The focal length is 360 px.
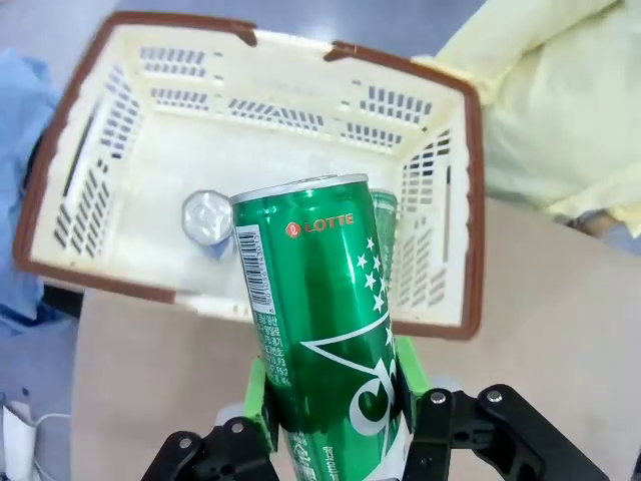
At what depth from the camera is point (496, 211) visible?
0.547 meters

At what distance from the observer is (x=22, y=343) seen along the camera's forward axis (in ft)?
3.539

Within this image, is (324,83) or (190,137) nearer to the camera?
(324,83)

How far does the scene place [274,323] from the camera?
0.113 metres

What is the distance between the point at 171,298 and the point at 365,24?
5.573 feet

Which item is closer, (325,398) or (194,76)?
(325,398)

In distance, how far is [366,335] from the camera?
0.368 ft

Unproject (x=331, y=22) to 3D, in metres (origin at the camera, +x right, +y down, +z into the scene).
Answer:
(0.045, -1.041, 1.462)

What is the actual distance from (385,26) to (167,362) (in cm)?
171.7

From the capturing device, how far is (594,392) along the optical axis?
536 millimetres

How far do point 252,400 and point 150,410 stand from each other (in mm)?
371

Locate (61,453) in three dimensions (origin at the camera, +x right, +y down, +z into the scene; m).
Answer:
(-1.063, 0.844, 1.030)

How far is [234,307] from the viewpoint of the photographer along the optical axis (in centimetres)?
25.0

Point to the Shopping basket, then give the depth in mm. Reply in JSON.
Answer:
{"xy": [441, 200], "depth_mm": 364}

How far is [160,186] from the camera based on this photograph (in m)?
0.441

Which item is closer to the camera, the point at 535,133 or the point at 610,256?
the point at 535,133

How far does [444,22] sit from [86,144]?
194.0 centimetres

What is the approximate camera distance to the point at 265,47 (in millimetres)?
309
